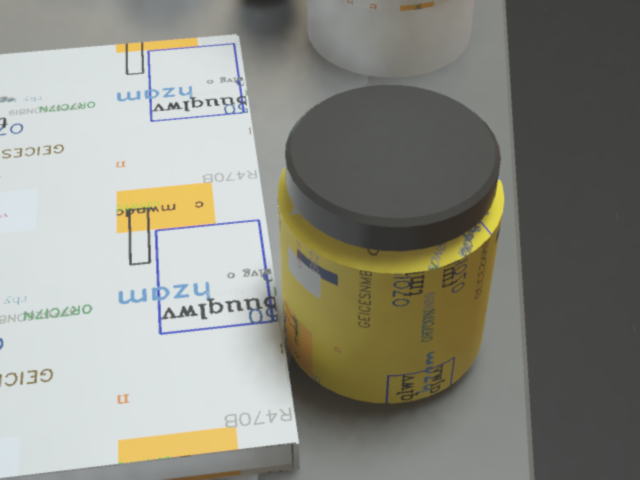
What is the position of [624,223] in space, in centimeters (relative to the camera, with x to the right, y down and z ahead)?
(42.3, -2.3, 147.1)

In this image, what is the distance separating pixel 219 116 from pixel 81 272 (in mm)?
110

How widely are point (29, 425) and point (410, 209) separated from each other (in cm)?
15.6

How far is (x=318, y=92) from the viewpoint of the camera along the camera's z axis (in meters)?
0.53

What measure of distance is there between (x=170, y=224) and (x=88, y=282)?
0.04m

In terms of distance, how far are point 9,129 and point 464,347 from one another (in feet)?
0.78

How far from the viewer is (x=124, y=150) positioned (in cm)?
47.7

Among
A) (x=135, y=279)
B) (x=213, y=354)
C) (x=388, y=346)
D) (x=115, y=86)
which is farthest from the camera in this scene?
(x=115, y=86)

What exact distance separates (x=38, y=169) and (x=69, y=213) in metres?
0.03

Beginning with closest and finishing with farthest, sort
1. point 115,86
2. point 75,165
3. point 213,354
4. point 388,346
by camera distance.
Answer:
point 388,346 → point 213,354 → point 75,165 → point 115,86

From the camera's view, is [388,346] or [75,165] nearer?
[388,346]

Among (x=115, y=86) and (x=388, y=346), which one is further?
(x=115, y=86)

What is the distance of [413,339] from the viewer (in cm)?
36.7

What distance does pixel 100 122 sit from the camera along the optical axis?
0.49 m

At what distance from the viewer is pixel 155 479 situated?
1.231 feet

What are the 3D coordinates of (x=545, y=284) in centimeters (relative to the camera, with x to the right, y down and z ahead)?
(29.7, 5.9, 139.2)

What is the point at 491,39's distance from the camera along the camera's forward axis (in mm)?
566

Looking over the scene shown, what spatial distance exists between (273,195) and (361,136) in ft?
0.42

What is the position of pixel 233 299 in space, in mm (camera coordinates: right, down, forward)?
(-34, 23, 414)

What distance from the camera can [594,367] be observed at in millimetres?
1295

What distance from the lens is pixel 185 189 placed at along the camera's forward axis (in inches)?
18.05

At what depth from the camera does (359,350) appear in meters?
0.37
